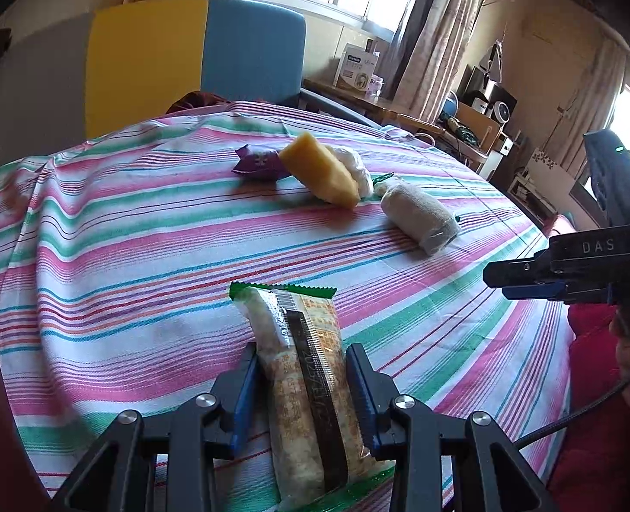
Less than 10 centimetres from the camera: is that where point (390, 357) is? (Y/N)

N

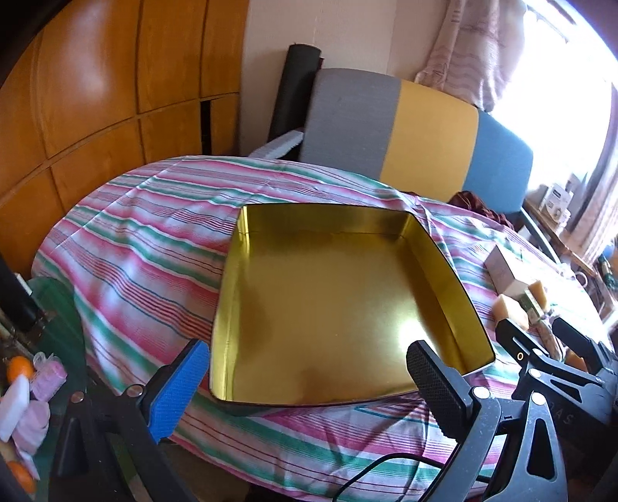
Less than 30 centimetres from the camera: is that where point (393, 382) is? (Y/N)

Y

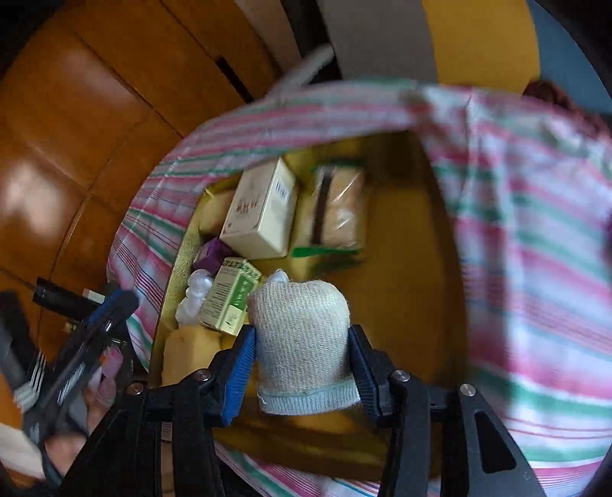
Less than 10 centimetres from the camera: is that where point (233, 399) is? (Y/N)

Y

